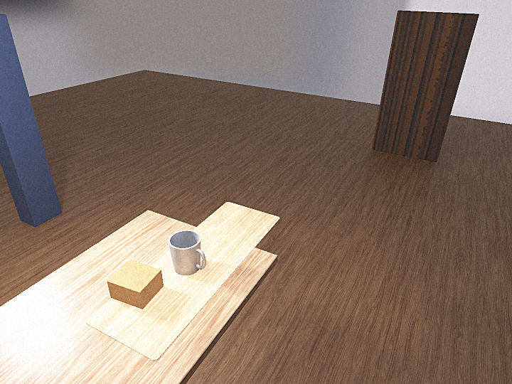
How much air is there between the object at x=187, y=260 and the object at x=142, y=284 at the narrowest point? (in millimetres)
51 millimeters

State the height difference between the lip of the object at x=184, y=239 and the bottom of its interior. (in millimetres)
95 millimeters

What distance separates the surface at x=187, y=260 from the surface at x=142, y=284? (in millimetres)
132 millimeters

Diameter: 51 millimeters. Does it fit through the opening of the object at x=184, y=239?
yes

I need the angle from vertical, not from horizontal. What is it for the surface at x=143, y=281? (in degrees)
89°

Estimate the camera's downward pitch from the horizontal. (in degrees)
29°

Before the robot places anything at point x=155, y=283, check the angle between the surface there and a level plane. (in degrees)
90°

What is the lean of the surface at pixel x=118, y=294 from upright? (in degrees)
0°

